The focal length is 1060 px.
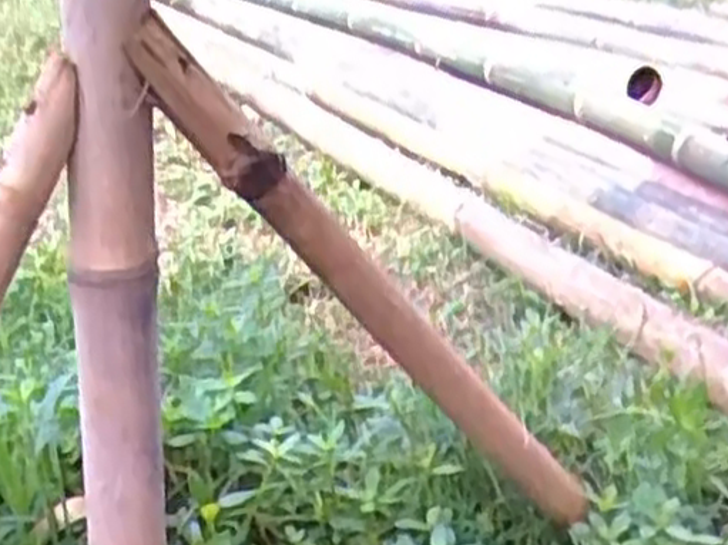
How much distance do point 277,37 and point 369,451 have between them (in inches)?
51.85

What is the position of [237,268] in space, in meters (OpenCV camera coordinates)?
(-0.163, -0.005, 1.358)

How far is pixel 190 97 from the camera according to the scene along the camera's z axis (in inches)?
26.45

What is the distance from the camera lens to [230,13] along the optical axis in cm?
239.3

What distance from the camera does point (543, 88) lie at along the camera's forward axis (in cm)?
169.0

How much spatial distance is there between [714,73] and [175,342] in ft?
3.874

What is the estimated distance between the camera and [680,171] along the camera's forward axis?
150.9 cm

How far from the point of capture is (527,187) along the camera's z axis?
5.118 feet

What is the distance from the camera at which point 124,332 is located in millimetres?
719

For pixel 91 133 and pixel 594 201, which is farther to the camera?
pixel 594 201

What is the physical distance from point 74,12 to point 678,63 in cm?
139.4

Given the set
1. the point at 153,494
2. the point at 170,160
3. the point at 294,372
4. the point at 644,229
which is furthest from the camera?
the point at 170,160

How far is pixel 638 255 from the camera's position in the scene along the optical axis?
1.412 m

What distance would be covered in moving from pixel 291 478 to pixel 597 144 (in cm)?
87.2

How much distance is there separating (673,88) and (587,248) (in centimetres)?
45.2

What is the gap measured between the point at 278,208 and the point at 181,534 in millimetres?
298

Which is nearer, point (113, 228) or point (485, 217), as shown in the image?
point (113, 228)

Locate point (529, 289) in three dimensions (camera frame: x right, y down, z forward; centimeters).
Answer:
(20.3, 2.1, 130.6)

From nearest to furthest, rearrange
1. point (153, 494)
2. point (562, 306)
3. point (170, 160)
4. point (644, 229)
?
point (153, 494) → point (562, 306) → point (644, 229) → point (170, 160)

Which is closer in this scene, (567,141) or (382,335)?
(382,335)

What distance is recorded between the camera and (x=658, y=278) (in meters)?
1.368

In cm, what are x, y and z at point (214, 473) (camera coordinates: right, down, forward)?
(-13.4, 18.0, 94.5)

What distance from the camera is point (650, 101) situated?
1.690 metres
